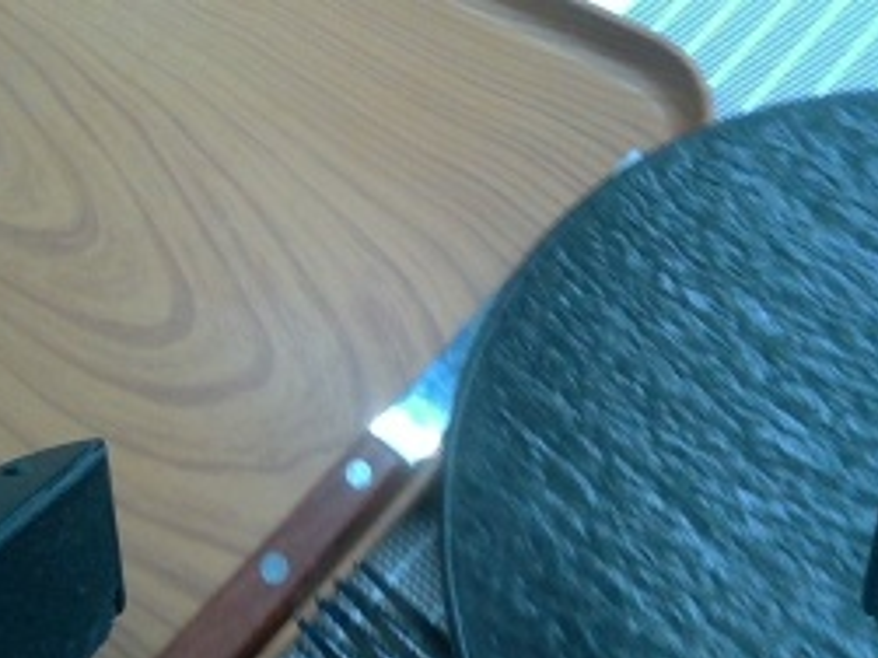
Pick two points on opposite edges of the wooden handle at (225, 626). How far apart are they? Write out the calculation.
True size: about 1.5 cm
Endpoints: (205, 609), (258, 654)
Size in pixels = sqrt((258 - 205)^2 + (654 - 609)^2) = 70 px
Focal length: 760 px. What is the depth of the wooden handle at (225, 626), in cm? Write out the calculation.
Depth = focal length * true size / size in pixels = 760 * 1.5 / 70 = 16.3 cm
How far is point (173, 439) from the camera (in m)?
0.19
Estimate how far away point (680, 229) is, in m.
0.17
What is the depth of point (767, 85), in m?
0.21
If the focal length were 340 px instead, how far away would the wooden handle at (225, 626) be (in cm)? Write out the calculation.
Depth = focal length * true size / size in pixels = 340 * 1.5 / 70 = 7.3 cm
